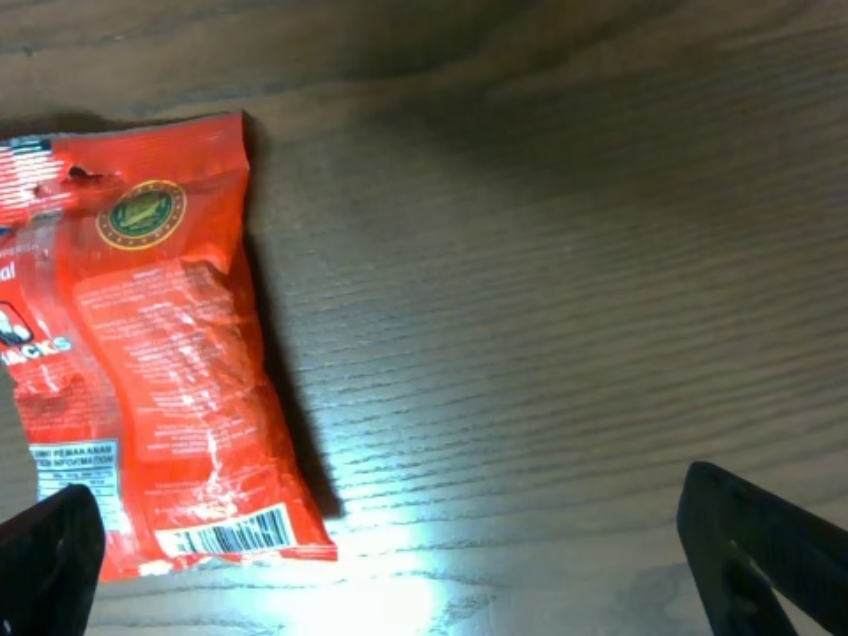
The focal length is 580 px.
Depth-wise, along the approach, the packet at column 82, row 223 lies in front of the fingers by 10.6 cm.
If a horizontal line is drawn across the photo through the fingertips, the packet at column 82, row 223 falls above it.
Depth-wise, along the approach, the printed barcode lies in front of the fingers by 7.2 cm.
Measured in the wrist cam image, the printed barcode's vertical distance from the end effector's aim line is 7.5 cm down.
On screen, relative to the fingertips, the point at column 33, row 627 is lower.
